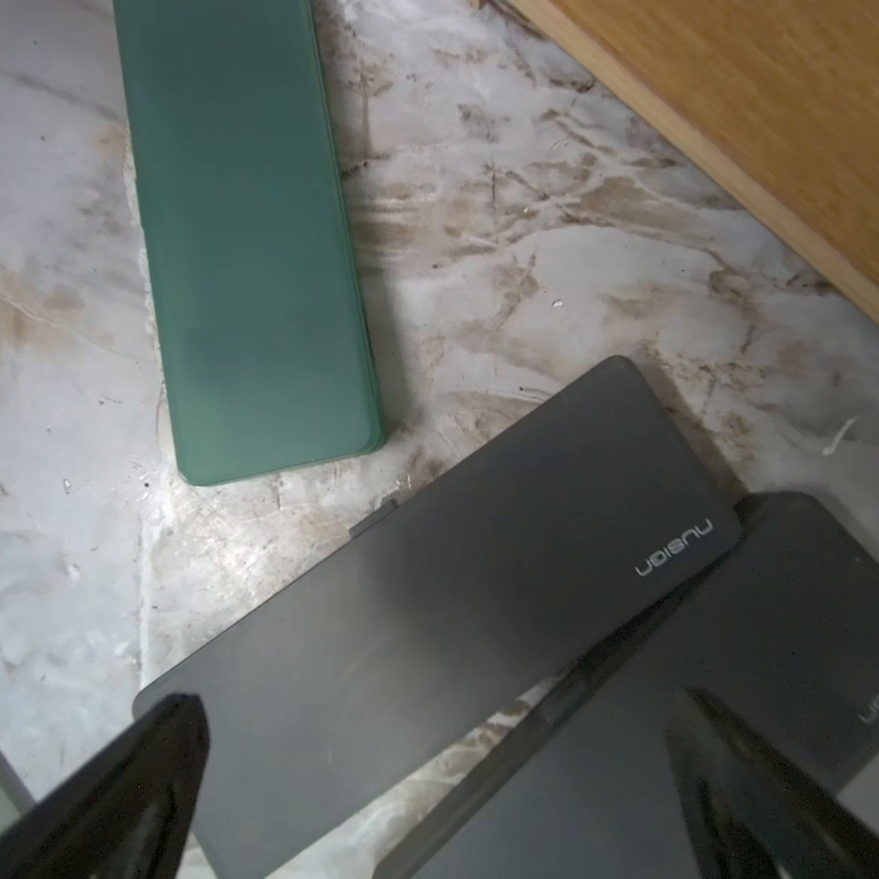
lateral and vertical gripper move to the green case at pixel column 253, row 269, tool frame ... Left 7 cm and up 6 cm
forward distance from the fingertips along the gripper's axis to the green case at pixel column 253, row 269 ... 12 cm
